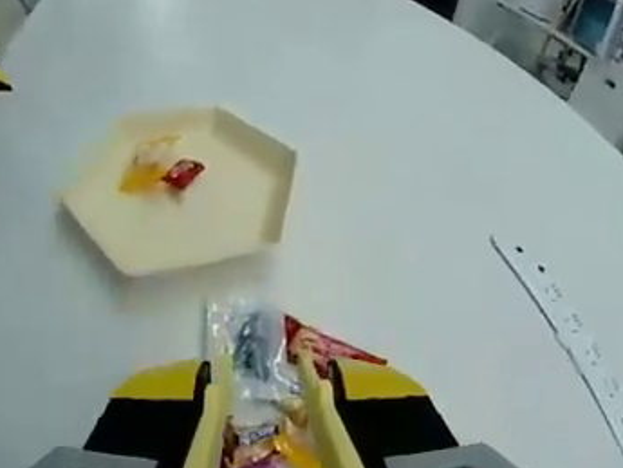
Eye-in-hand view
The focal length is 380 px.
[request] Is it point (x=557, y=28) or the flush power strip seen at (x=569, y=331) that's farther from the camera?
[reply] Point (x=557, y=28) is more distant.
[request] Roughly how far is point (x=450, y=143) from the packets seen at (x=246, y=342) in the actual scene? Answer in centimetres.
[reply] Around 39.5 cm.
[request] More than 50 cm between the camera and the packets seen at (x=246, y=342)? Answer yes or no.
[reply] No
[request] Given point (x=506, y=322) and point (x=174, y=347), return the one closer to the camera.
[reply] Point (x=174, y=347), it seems.
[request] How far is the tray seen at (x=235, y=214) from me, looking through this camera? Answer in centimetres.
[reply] I'd say 33.4 cm.
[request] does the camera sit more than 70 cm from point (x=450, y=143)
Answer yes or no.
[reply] No
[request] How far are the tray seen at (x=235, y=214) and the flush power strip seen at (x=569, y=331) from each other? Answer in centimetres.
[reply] That's roughly 35.4 cm.
